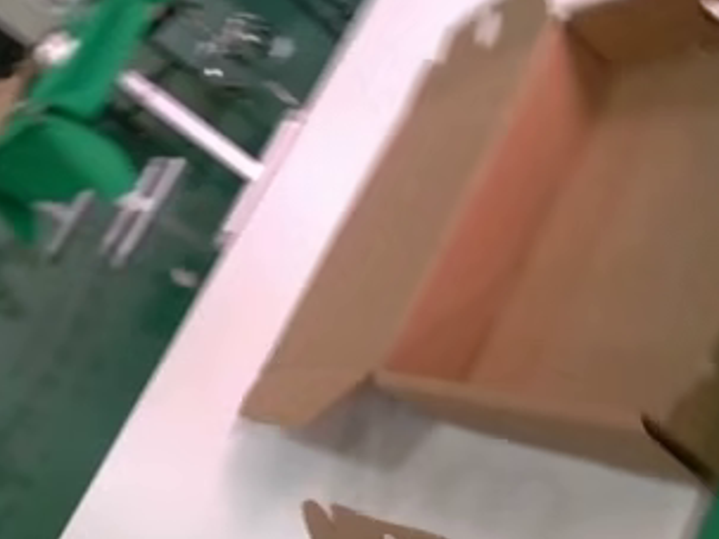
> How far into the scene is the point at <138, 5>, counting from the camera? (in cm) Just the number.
263.6
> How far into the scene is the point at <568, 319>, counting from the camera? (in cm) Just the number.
48.1
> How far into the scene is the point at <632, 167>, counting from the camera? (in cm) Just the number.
50.6
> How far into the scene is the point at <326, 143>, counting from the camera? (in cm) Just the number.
86.7
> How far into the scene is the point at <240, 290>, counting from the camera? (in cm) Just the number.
83.2
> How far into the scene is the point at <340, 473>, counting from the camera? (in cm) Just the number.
56.5
